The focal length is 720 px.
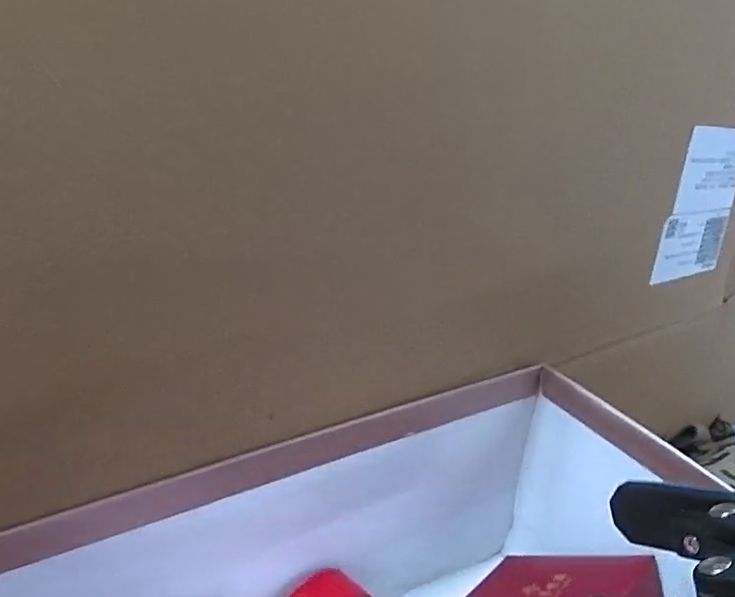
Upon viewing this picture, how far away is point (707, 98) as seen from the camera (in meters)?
0.340

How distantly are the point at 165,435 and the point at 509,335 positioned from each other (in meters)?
0.159

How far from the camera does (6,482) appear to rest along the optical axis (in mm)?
195

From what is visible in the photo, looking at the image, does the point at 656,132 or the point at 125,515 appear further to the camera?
the point at 656,132

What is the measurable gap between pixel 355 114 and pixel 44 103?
0.314ft

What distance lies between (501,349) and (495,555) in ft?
0.422

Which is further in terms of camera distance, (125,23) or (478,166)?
(478,166)

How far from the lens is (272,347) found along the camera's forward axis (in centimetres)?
24.0

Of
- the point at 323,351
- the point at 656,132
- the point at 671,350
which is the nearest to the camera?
the point at 323,351

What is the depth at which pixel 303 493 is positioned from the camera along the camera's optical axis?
269mm

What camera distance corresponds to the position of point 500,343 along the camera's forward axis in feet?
1.029

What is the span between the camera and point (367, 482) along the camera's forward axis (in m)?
0.288

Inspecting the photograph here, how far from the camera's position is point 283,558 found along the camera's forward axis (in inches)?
10.82

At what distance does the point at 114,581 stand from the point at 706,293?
14.95 inches

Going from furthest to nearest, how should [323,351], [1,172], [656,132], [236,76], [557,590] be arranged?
[656,132] → [557,590] → [323,351] → [236,76] → [1,172]

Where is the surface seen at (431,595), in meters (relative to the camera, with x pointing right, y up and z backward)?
(0.033, -0.147, -0.338)

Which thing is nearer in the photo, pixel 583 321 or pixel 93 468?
pixel 93 468

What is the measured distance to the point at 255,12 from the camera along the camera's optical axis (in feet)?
0.622

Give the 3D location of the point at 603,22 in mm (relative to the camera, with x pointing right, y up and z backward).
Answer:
(94, 116, -271)

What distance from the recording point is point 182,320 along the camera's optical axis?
0.214 meters

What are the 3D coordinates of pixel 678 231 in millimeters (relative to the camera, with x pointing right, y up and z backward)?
(169, 42, -372)

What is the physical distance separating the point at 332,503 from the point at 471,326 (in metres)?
0.092
